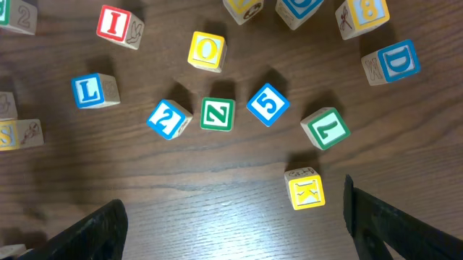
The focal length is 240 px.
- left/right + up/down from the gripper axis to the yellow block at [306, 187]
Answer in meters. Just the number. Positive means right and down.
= [0.072, 0.071]
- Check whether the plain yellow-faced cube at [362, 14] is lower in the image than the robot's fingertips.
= no
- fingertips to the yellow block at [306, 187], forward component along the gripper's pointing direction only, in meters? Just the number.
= 0.107
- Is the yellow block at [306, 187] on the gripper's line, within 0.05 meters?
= no
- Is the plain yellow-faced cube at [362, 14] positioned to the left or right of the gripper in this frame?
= right
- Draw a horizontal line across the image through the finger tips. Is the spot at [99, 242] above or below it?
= below
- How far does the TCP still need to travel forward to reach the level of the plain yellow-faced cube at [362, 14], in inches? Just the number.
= 6.2
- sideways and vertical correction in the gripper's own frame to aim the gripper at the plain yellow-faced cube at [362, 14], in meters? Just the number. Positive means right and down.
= [0.117, -0.078]
